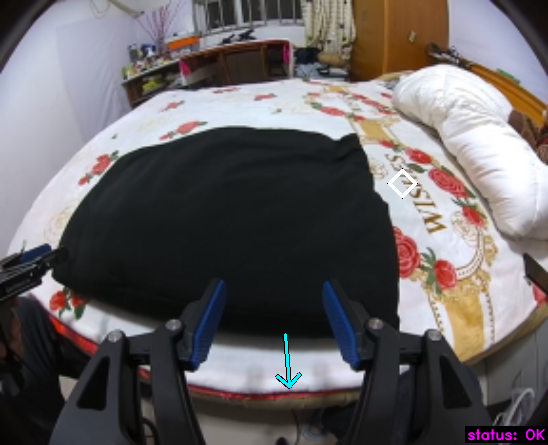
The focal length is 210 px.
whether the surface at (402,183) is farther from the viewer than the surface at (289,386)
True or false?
true
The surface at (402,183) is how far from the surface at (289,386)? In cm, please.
41.8 cm
